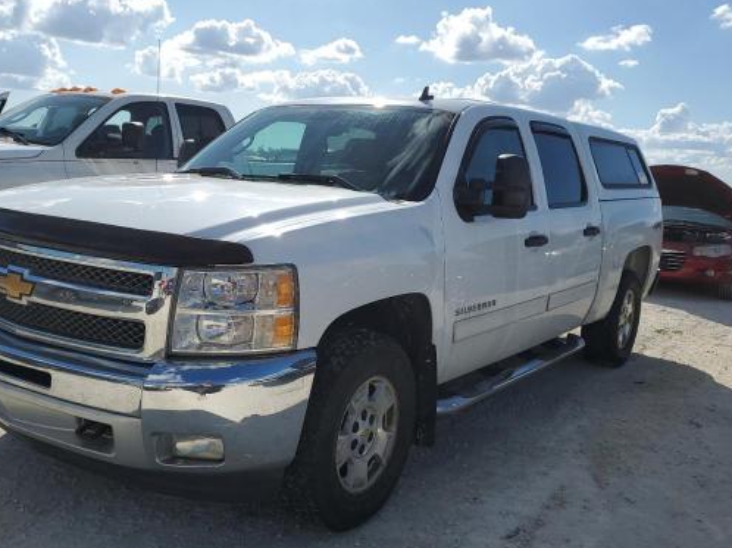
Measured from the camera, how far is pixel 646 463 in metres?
4.45

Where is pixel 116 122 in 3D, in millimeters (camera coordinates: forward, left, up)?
(7143, 2326, 1413)

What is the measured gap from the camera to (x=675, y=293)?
38.3 ft

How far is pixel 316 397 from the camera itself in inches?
117

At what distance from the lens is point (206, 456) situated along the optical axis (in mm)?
2733

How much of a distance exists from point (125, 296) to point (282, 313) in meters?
0.56

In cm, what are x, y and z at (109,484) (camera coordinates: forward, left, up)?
(351, 120, -98)

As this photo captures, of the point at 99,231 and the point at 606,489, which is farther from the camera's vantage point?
the point at 606,489

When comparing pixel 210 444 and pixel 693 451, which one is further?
pixel 693 451

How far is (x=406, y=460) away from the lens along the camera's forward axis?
383 centimetres

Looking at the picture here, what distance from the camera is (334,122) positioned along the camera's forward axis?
4.24 meters

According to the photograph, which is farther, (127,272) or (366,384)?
(366,384)

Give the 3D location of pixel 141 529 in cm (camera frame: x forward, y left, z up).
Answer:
(318, 94, -108)

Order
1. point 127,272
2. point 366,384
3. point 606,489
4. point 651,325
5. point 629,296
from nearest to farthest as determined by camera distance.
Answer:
point 127,272, point 366,384, point 606,489, point 629,296, point 651,325

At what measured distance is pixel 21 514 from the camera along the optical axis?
10.4 feet

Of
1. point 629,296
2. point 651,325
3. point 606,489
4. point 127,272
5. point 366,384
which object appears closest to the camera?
point 127,272

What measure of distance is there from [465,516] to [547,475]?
0.78 meters

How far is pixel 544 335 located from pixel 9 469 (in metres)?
3.25

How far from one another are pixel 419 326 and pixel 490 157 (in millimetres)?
1180

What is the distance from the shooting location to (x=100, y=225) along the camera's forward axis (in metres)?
2.77

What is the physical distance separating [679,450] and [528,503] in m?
1.45

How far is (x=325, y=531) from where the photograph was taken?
3.26m

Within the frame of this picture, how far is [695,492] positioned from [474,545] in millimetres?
1490
